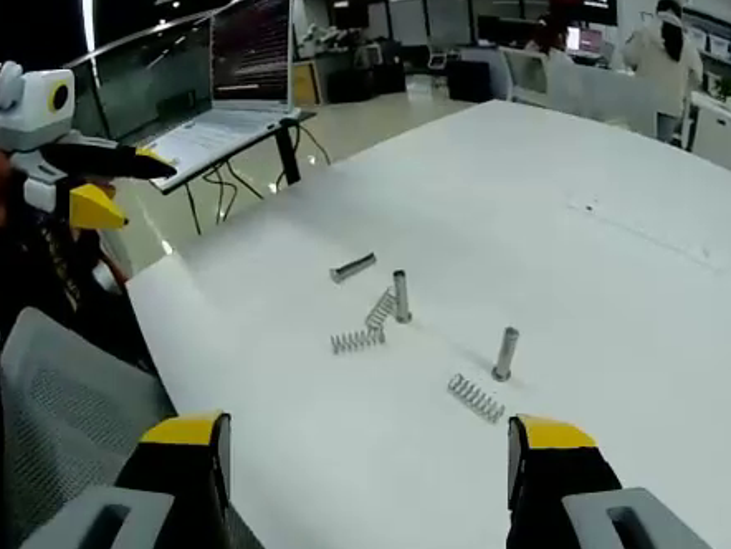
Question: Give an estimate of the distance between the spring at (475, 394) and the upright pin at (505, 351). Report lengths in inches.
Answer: Roughly 1.8 in.

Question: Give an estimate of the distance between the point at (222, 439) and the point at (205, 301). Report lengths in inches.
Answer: Roughly 14.5 in.

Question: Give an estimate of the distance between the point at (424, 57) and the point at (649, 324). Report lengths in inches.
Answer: Roughly 226.6 in.

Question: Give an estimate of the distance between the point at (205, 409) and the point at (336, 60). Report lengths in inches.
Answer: Roughly 212.7 in.

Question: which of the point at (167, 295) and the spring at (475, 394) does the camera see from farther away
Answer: The point at (167, 295).

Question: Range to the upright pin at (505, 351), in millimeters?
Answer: Roughly 257 mm.

